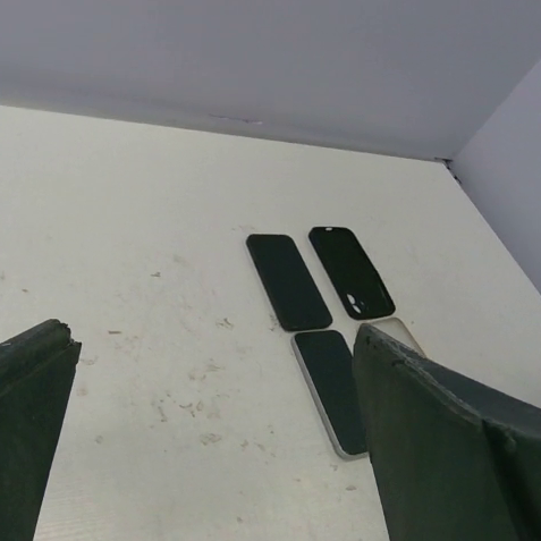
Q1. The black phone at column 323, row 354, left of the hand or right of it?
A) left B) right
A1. B) right

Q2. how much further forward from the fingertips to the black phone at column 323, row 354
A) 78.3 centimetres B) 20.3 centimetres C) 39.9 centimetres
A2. B) 20.3 centimetres

